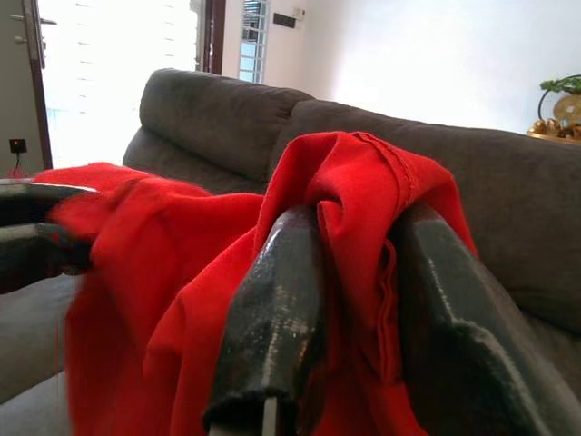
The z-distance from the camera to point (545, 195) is 16.2 inches.
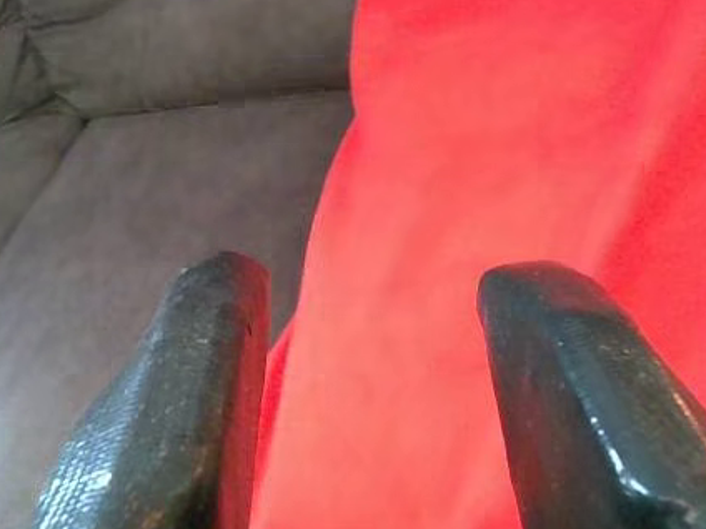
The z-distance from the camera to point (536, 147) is 11.5 inches.
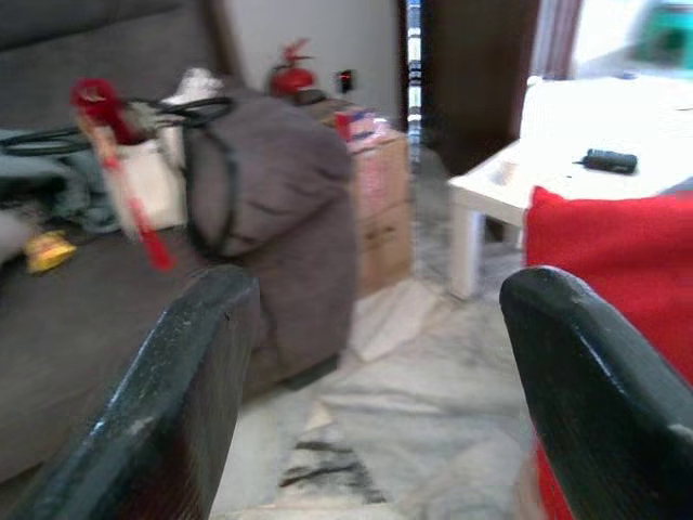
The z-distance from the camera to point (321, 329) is 33.9 inches.
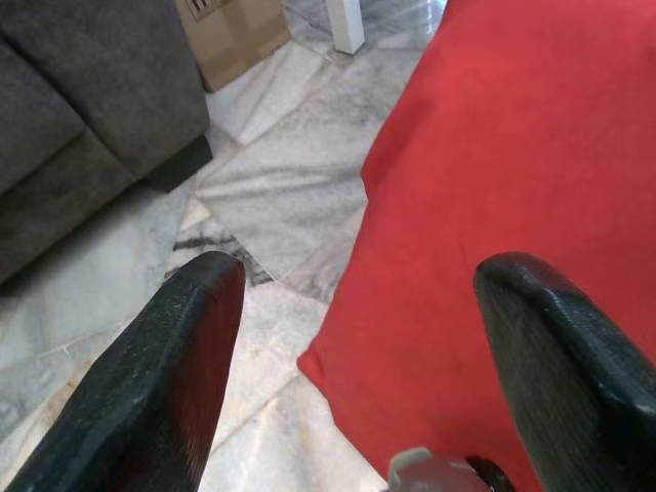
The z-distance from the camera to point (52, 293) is 29.1 inches.
